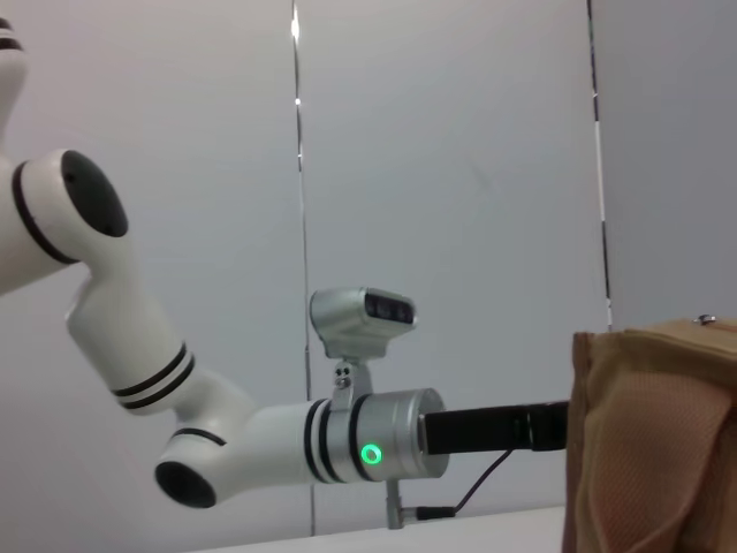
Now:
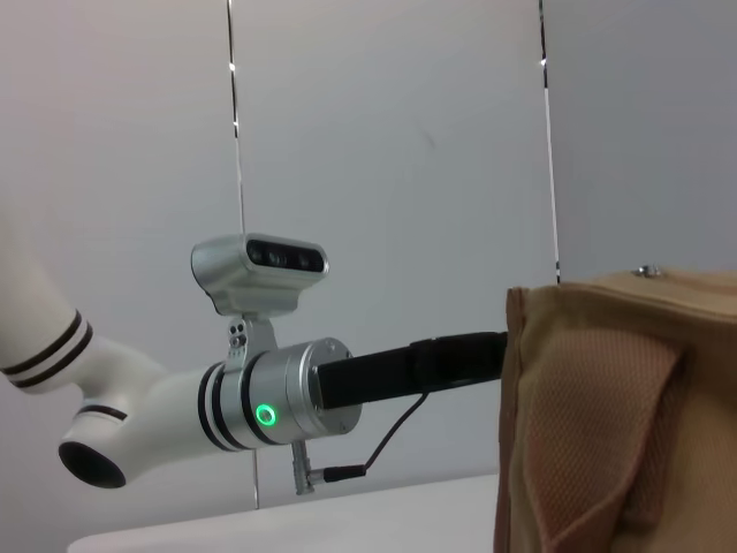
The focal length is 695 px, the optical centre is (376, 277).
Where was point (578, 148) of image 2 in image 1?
[629, 184]
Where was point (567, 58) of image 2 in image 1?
[619, 97]
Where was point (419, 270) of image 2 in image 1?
[471, 300]
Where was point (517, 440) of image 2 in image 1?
[583, 471]
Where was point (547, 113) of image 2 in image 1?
[598, 149]
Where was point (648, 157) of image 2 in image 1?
[700, 195]
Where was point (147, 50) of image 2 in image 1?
[221, 90]
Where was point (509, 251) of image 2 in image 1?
[559, 283]
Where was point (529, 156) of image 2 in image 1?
[580, 191]
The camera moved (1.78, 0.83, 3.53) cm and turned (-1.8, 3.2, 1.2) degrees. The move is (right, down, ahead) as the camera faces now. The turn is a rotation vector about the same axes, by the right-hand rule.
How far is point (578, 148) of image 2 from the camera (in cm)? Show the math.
Same point in image 1: (629, 184)
Lens distortion: small
With the camera's turn undone = (629, 184) rotated by (1.8, -3.2, -1.2) degrees = (585, 159)
Shift in y = 159 - 148 = 11 px
Pixels from centre = 159 - 277 = -118 px
Depth = (focal length * move down - pixels from centre * move ahead) / shift = (695 * 0.83 - (-118) * 3.53) / 11 = (576.85 - (-416.54)) / 11 = 993.39 / 11 = 90.3 cm
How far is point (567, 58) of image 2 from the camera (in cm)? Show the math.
Same point in image 1: (619, 97)
Lens distortion: small
With the camera's turn undone = (619, 97) rotated by (1.8, -3.2, -1.2) degrees = (574, 72)
Shift in y = 72 - 58 = 14 px
Pixels from centre = 72 - 277 = -205 px
Depth = (focal length * move down - pixels from centre * move ahead) / shift = (695 * 0.83 - (-205) * 3.53) / 14 = (576.85 - (-723.65)) / 14 = 1300.5 / 14 = 92.9 cm
